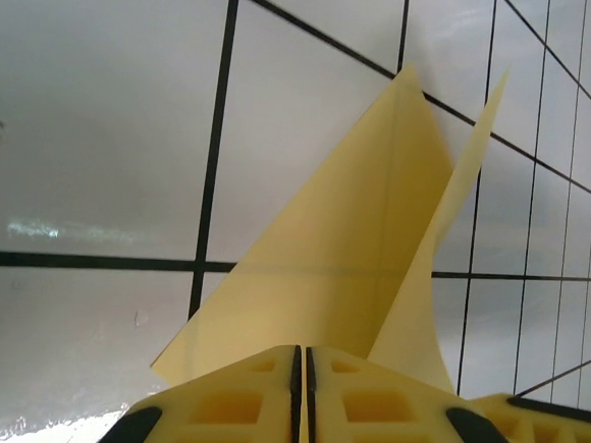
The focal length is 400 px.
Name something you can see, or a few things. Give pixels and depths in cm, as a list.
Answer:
- creased paper [352, 245]: 19.0 cm

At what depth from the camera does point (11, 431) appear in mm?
106

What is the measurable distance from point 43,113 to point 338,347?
0.148 metres

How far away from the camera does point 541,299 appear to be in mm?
364

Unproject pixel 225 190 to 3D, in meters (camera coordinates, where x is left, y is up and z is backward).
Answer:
(0.025, 0.011, -0.144)

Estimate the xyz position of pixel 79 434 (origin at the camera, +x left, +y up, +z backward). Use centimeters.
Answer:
(6.2, -6.2, -11.7)

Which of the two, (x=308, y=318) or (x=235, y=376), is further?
(x=308, y=318)

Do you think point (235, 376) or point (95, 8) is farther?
point (95, 8)

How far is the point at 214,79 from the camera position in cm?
13.9

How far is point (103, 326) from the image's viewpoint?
4.71 inches

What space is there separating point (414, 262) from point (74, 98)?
18.0 cm

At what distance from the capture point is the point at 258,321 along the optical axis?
0.157 metres

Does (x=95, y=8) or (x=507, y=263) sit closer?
(x=95, y=8)

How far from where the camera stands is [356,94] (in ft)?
0.611

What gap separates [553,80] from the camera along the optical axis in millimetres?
358

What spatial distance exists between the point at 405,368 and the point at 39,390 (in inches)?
6.86

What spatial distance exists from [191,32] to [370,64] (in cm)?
9.3

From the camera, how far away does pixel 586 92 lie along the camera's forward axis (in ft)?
1.397
